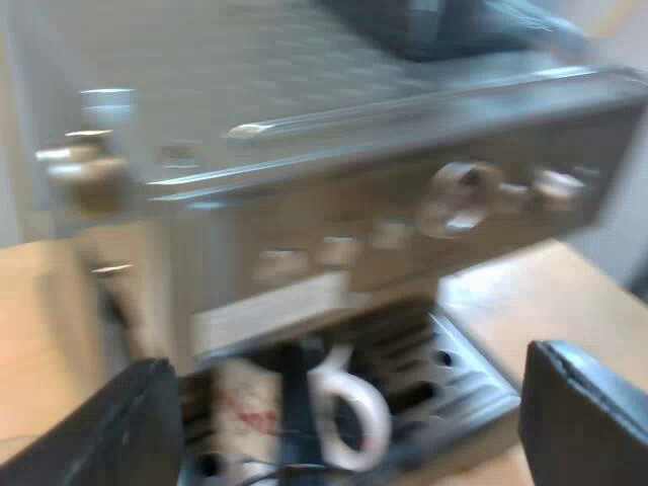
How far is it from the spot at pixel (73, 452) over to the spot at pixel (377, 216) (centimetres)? Roughly 20.0 centimetres.
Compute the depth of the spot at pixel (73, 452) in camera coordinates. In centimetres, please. It's 8.2 centimetres away.
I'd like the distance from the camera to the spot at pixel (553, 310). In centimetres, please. The depth is 69.7 centimetres.
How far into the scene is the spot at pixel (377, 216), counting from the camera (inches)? Looks like 10.6 inches.
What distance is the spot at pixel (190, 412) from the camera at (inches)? 17.5 inches or so.
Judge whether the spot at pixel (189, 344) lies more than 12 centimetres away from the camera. yes
